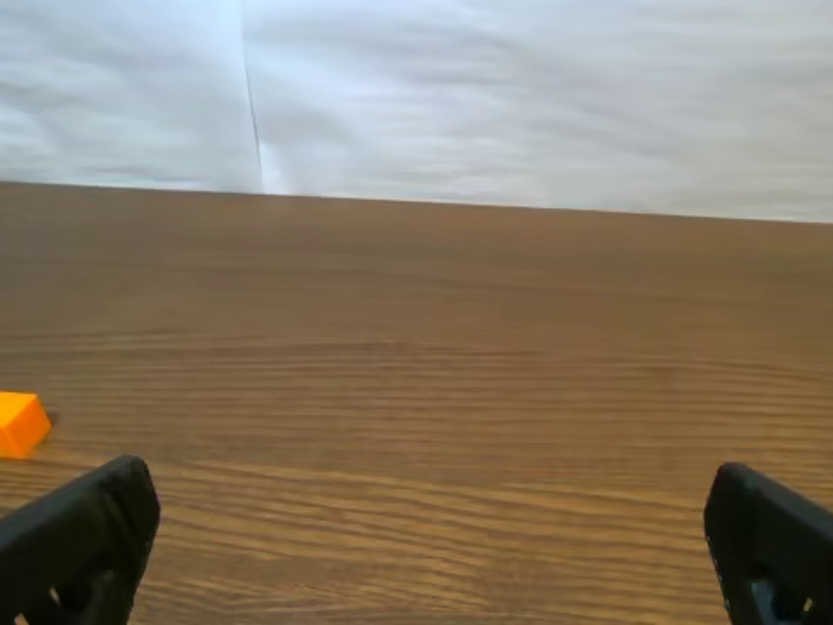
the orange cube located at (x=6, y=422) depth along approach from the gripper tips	170 mm
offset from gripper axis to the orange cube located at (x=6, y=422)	left by 238 mm; down by 125 mm
